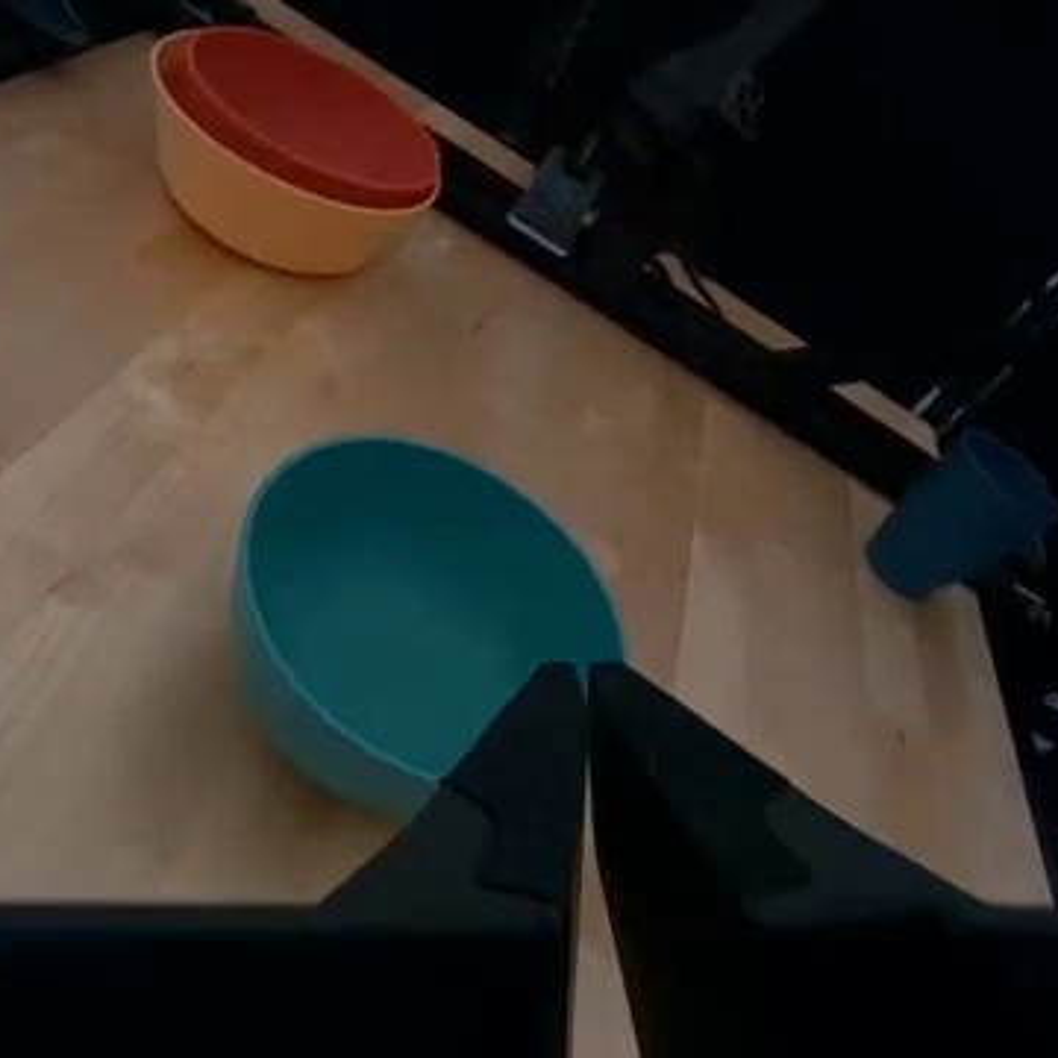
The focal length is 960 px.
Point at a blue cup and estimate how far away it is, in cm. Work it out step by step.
Pixel: (974, 512)
Endpoints: (900, 593), (1025, 460)
Apparent size = sqrt((1025 - 900)^2 + (593 - 460)^2) = 183 px
True size ≈ 12.1 cm
Distance from the camera = focal length * true size / apparent size = 960 * 12.1 / 183 = 63.5 cm
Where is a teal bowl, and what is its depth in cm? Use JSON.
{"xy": [418, 586], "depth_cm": 39.2}
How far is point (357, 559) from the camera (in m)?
0.381
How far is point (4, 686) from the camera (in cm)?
30.7
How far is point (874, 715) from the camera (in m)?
0.542
